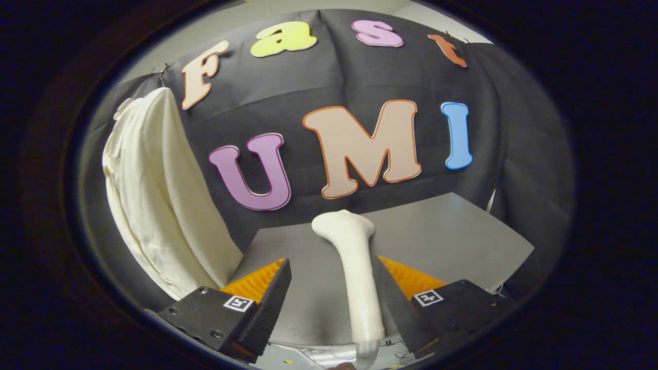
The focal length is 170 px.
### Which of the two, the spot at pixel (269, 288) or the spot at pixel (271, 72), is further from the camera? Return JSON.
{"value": "spot at pixel (271, 72)"}

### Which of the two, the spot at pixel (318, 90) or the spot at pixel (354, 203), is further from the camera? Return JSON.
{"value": "spot at pixel (354, 203)"}

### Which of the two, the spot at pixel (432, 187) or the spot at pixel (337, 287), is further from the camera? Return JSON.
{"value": "spot at pixel (432, 187)"}

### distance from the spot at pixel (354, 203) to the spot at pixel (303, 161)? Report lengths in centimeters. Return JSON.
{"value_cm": 25.0}

